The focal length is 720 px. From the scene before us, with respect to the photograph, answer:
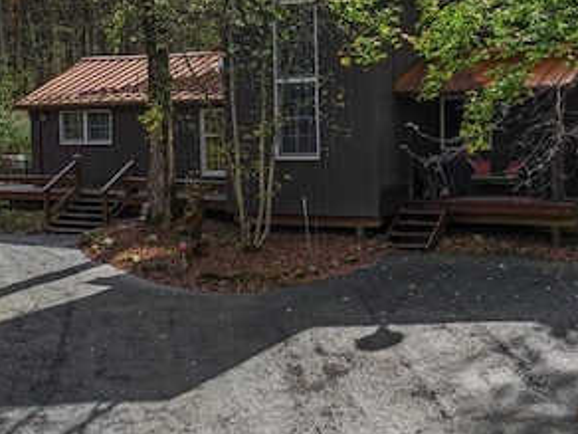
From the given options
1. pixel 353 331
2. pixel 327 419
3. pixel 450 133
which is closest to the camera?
pixel 327 419

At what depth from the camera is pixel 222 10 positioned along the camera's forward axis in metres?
11.2

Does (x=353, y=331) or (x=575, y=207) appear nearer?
(x=353, y=331)

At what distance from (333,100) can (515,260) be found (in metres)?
4.22

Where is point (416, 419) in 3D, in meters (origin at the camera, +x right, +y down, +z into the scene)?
(1.08, 1.69, 6.05)

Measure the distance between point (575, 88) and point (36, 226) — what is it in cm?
1171

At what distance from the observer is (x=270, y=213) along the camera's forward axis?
12349 mm

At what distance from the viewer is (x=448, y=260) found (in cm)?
1106

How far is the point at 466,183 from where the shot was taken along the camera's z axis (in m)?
13.5

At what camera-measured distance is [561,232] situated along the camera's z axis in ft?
38.5

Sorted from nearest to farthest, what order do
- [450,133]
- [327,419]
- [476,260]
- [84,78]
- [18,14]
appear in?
[327,419] < [476,260] < [450,133] < [84,78] < [18,14]

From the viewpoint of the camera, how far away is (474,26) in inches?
288

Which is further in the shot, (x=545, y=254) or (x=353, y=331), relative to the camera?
(x=545, y=254)

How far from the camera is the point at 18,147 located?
25.1 metres

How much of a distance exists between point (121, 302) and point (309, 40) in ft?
18.3

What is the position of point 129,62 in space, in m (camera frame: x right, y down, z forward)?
(-4.47, -4.39, 20.49)

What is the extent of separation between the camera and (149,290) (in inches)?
415

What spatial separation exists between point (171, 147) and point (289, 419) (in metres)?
8.90

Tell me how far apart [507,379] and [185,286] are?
213 inches

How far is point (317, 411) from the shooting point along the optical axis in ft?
20.8

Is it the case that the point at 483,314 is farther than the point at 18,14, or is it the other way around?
the point at 18,14

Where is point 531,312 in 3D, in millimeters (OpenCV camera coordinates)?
(2932, 1143, 8511)

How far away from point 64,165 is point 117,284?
9.64 m
